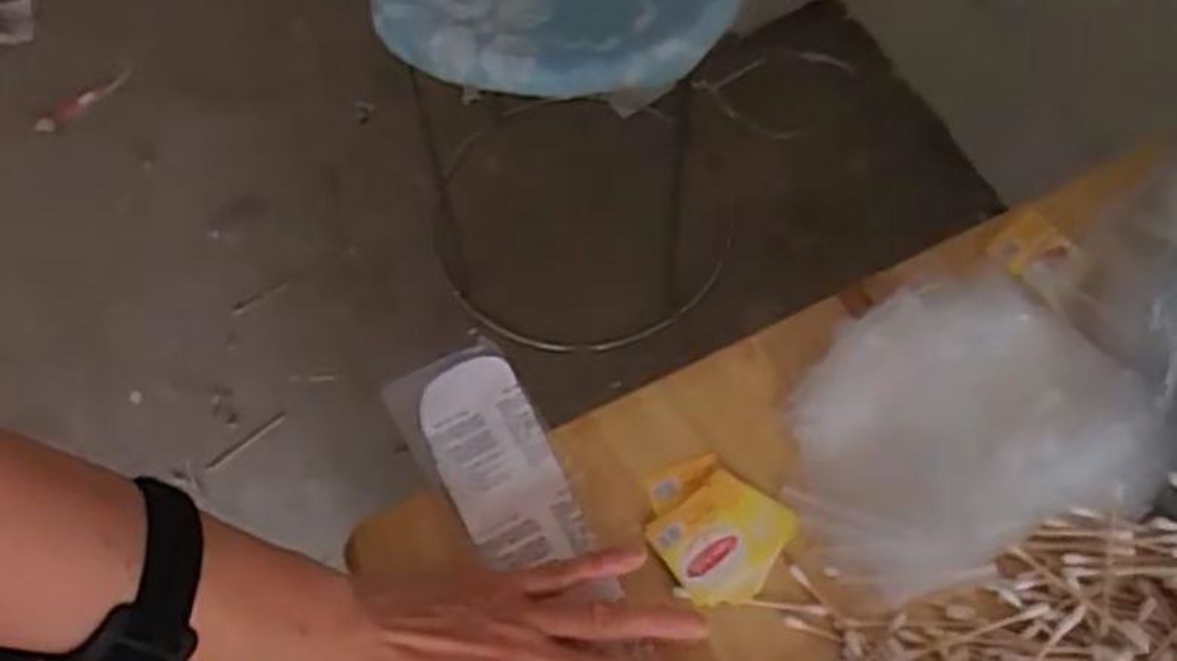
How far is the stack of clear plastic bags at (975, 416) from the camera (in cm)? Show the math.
Edge pixels: (799, 516), (1141, 378)
Real size ≈ 17.9 cm
Size in the image = √((1141 - 799)² + (516 - 378)²) = 369 px
Focal length ≈ 990 px
Distance = focal length · real size / size in the image = 990 · 17.9 / 369 = 48.0 cm
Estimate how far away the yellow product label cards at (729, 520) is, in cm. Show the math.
Edge pixels: (649, 481), (771, 569)
Real size ≈ 7.3 cm
Size in the image = √((771 - 649)² + (569 - 481)²) = 150 px
Distance = focal length · real size / size in the image = 990 · 7.3 / 150 = 48.2 cm
